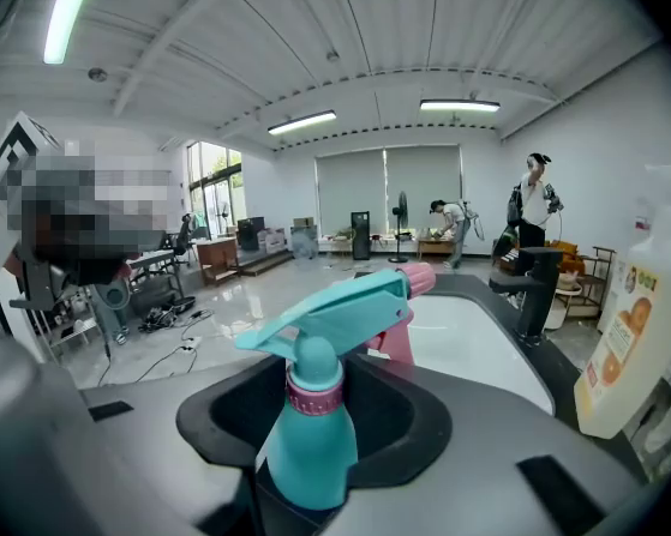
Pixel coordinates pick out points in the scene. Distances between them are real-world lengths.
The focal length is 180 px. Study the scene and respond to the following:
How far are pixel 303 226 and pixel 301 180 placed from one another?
3.892ft

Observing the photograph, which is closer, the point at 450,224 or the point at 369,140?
the point at 450,224

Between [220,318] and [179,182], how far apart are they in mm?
7381

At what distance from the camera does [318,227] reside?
4.577 meters

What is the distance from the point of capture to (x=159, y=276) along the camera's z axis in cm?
195.4

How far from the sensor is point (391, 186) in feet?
12.648

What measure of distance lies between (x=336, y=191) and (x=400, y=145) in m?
1.800

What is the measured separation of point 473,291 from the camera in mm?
518

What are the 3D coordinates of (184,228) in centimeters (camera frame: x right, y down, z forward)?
(-307.9, -80.6, 296.4)

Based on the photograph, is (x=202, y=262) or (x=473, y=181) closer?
(x=202, y=262)

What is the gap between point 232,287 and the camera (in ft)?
8.712

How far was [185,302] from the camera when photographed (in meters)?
1.902

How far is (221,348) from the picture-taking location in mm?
1332

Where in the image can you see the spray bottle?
[311,443]

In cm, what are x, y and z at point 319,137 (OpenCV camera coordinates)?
(-32.4, -304.3, 365.4)

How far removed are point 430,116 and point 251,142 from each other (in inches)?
147.99

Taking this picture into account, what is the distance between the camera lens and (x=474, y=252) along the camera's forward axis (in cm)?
360.1

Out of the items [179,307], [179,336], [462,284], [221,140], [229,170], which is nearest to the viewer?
[462,284]
